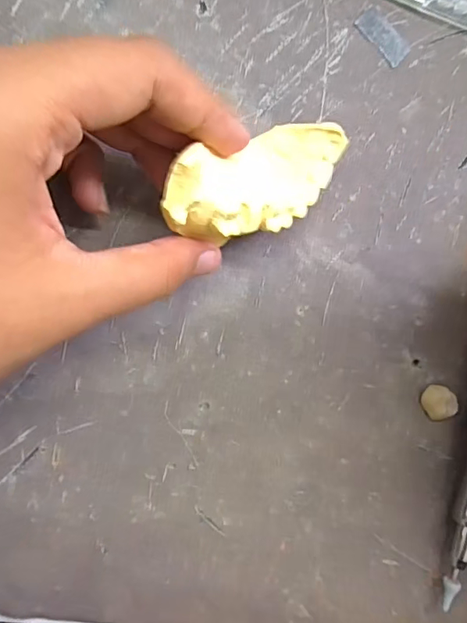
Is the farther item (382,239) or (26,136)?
(382,239)

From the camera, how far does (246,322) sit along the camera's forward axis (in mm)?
181

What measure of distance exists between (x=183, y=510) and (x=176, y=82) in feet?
0.46

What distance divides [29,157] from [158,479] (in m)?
0.12

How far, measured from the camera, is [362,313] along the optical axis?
189 mm

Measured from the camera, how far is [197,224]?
14.5 centimetres

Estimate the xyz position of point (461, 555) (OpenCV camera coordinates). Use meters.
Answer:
(0.088, 0.094, 0.185)

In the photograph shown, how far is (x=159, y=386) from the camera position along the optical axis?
175 millimetres

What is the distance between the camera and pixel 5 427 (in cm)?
16.6

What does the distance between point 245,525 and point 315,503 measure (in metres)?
0.03

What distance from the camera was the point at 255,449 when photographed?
0.596 feet

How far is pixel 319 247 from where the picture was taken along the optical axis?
0.611 feet

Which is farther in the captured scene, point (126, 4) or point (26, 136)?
point (126, 4)

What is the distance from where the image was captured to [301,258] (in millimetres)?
185

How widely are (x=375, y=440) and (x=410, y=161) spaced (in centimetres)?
11.1

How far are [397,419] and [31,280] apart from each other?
0.15 metres

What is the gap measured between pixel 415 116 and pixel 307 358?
10.5cm

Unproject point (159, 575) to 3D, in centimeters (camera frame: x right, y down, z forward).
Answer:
(-2.7, 9.6, 17.5)

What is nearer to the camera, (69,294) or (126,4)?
(69,294)

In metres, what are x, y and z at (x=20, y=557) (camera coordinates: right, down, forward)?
(-0.073, 0.084, 0.166)

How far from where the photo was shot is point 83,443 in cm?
17.1
